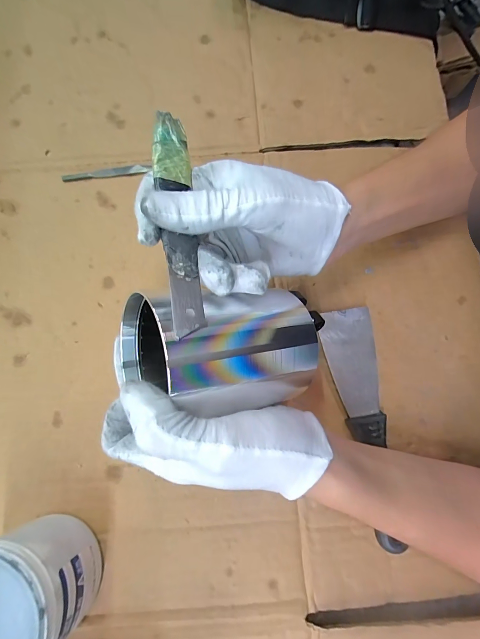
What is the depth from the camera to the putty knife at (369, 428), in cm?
25.9
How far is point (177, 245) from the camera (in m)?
0.172
